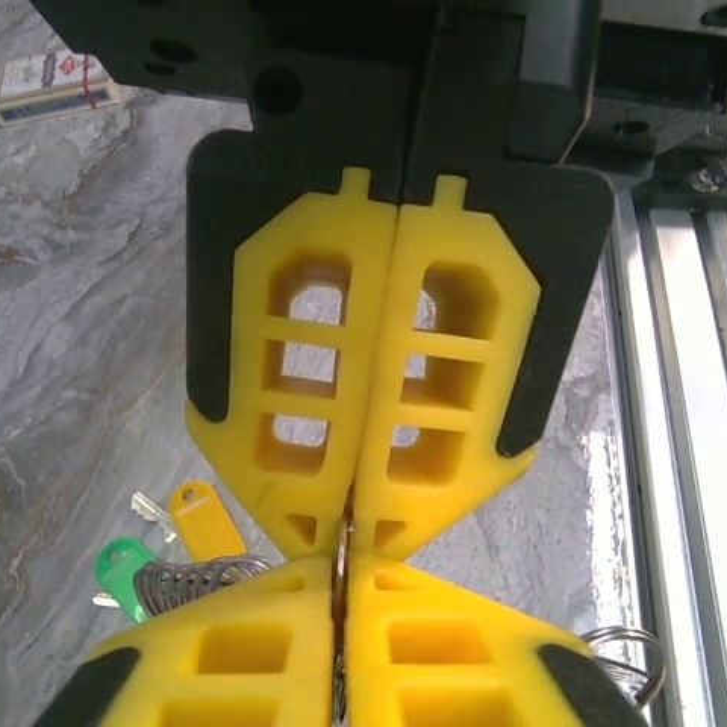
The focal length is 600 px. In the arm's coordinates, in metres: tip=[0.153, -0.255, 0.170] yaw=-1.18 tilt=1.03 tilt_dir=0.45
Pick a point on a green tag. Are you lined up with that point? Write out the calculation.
Green tag: pixel (120, 573)
Where the gripper would land if it went straight down: (381, 683)
Error right in the picture ≈ -0.106 m
Error up in the picture ≈ 0.040 m
Picture right, in the arm's axes = (cos(yaw), sin(yaw)) = (cos(-1.18), sin(-1.18)) = (0.381, -0.925)
Picture up, in the arm's axes = (-sin(yaw), cos(yaw)) = (0.925, 0.381)
Move = error right × picture right + error up × picture up = -0.106 × (0.381, -0.925) + 0.040 × (0.925, 0.381) = (-0.003, 0.113) m
Target = tip + move = (0.153, -0.255) + (-0.003, 0.113) = (0.150, -0.142) m
Distance to move = √((-0.003)² + 0.113²) = 0.113 m
Lined up (within 0.02 m)? 0.113 ≥ 0.02, so no
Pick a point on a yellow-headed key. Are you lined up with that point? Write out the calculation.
Yellow-headed key: pixel (203, 518)
Where the gripper would land if it went straight down: (381, 683)
Error right in the picture ≈ -0.073 m
Error up in the picture ≈ 0.062 m
Picture right, in the arm's axes = (cos(yaw), sin(yaw)) = (cos(-1.18), sin(-1.18)) = (0.381, -0.925)
Picture up, in the arm's axes = (-sin(yaw), cos(yaw)) = (0.925, 0.381)
Move = error right × picture right + error up × picture up = -0.073 × (0.381, -0.925) + 0.062 × (0.925, 0.381) = (0.030, 0.091) m
Target = tip + move = (0.153, -0.255) + (0.030, 0.091) = (0.183, -0.164) m
Distance to move = √(0.030² + 0.091²) = 0.096 m
Lined up (within 0.02 m)? 0.096 ≥ 0.02, so no
